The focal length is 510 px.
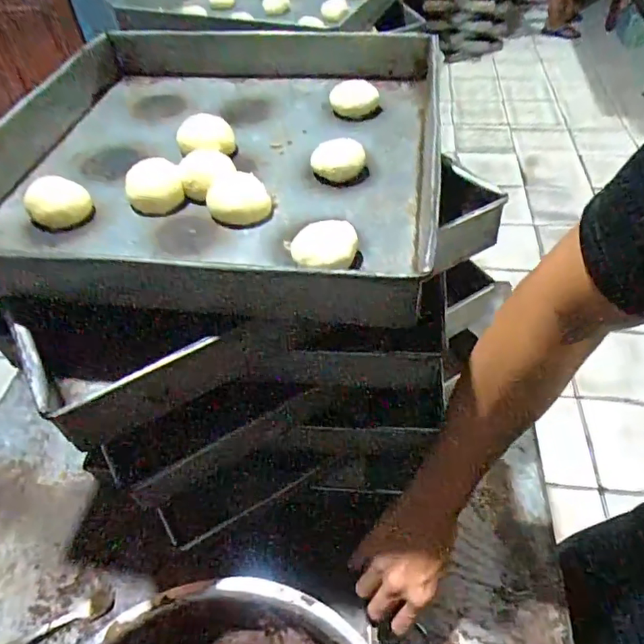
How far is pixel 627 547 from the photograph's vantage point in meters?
0.56

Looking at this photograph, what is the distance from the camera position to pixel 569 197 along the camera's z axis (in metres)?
2.57

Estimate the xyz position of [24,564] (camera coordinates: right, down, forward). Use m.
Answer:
(-0.382, 0.311, 0.657)

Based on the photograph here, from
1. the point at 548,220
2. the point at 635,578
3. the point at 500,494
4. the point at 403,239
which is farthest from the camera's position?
the point at 548,220

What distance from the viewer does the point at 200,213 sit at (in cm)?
49.7

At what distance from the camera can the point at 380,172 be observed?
53.7 centimetres

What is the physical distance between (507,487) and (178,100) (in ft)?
2.21

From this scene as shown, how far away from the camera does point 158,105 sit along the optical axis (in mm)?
671

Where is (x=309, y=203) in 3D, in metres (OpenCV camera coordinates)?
(-0.012, -0.118, 0.512)

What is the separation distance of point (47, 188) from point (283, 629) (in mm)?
488

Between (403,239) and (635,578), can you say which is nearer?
(403,239)

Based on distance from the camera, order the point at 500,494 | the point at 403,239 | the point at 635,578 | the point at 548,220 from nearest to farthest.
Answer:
1. the point at 403,239
2. the point at 635,578
3. the point at 500,494
4. the point at 548,220

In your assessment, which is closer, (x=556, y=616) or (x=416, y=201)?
(x=416, y=201)

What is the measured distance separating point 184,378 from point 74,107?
0.44 m

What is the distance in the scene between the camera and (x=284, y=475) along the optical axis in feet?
1.79

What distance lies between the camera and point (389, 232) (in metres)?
0.47

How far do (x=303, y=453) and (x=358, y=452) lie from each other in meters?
0.06

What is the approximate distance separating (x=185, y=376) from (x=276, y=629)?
0.27m

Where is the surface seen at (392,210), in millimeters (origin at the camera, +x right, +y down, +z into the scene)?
(69, -108, 497)

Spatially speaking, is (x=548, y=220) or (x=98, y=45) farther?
(x=548, y=220)

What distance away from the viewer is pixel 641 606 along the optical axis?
1.682 ft

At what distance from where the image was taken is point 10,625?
1.978ft

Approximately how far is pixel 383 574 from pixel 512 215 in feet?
7.41
